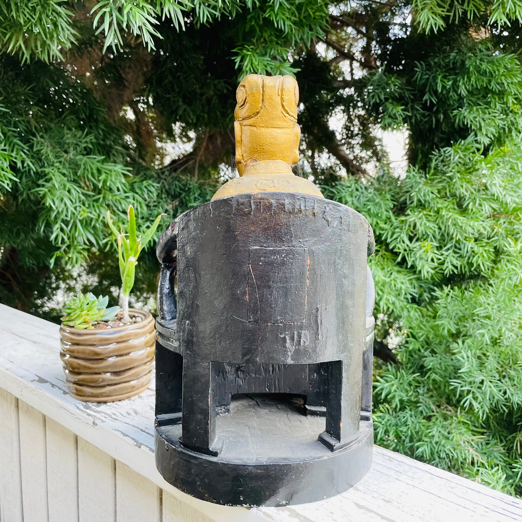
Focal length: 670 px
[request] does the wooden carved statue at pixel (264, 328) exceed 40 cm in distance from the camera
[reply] Yes
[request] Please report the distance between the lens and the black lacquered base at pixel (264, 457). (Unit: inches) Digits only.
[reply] 19.6
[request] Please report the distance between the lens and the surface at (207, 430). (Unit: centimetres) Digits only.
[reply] 49.4
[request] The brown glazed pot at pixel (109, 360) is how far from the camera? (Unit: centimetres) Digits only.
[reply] 66.9
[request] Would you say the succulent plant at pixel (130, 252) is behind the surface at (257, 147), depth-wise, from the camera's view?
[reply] Yes
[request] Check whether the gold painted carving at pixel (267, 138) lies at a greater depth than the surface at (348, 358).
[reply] Yes
